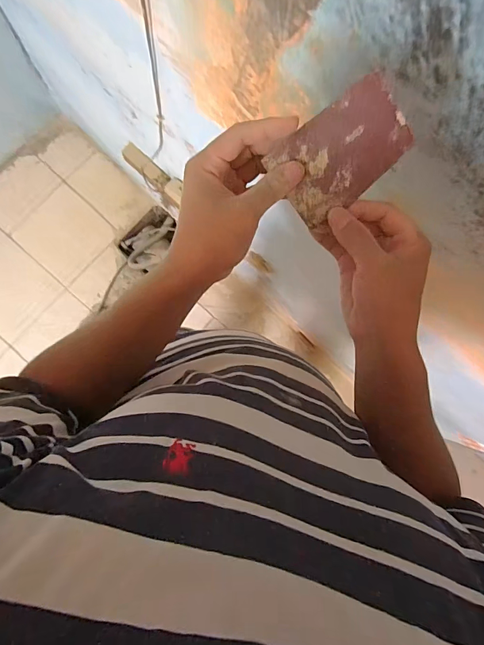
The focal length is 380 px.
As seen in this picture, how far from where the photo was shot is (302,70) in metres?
0.469

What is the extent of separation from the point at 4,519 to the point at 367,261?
29.2 centimetres

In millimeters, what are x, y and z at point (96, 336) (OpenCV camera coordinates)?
(-134, 13, 348)

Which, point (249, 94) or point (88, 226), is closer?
point (249, 94)

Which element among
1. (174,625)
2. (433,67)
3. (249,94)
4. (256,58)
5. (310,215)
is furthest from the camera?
(249,94)

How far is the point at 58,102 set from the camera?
4.738 ft

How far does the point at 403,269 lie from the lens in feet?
1.048

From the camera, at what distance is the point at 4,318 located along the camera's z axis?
147.2cm

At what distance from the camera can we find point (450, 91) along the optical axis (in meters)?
0.357

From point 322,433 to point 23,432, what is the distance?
0.217m

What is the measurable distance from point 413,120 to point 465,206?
0.406 feet

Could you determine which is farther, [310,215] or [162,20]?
[162,20]

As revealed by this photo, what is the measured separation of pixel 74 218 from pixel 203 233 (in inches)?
56.09

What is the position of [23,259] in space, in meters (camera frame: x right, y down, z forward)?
(-0.856, -0.247, 1.489)

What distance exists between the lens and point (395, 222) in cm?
31.6

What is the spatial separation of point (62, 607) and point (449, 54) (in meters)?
0.467

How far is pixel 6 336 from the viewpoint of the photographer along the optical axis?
1.463 m

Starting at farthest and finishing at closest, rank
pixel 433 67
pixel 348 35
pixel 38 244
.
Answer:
pixel 38 244 → pixel 348 35 → pixel 433 67

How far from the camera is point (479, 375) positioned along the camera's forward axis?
2.501ft

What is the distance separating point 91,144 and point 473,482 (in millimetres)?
2092

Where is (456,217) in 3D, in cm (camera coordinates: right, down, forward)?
(27.0, -13.3, 47.8)

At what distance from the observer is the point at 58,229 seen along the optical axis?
1.519m

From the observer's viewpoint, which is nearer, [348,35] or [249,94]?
[348,35]
